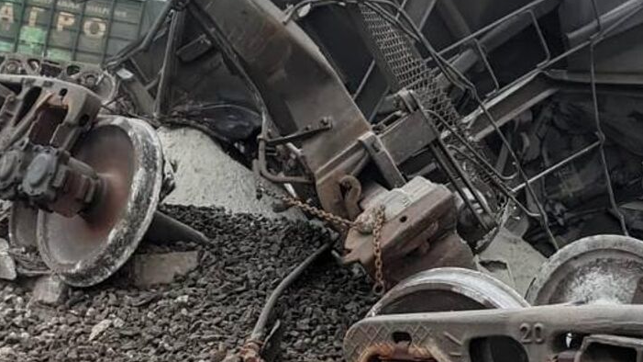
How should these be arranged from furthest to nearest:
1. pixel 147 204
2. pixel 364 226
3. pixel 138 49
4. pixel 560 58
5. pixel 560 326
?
pixel 138 49
pixel 560 58
pixel 147 204
pixel 364 226
pixel 560 326

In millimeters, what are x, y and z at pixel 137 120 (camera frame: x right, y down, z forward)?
(-1000, -328, 5222)

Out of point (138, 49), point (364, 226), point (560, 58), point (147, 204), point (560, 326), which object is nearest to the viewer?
point (560, 326)

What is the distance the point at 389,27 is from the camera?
530cm

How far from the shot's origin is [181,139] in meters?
6.58

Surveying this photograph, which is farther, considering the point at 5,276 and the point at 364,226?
the point at 5,276

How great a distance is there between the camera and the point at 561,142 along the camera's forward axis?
662 centimetres

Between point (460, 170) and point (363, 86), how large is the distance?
5.26 ft

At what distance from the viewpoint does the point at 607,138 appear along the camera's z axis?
6.67m

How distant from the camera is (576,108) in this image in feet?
21.2

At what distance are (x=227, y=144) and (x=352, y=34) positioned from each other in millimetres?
1174

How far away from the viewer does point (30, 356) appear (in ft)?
14.6

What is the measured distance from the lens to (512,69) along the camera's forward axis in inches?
259

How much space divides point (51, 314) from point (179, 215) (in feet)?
3.59

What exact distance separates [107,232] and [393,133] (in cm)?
163

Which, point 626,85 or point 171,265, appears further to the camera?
point 626,85

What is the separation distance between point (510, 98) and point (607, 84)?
70cm

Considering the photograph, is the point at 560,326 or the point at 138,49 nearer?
the point at 560,326

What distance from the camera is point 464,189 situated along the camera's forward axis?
460 centimetres

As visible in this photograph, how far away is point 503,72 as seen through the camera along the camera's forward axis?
21.6 ft

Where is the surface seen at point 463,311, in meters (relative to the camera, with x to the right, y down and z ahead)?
(0.45, 0.41, 3.01)

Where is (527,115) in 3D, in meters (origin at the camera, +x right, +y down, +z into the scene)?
(1.40, -0.44, 6.39)

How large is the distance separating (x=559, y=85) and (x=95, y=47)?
11580 mm
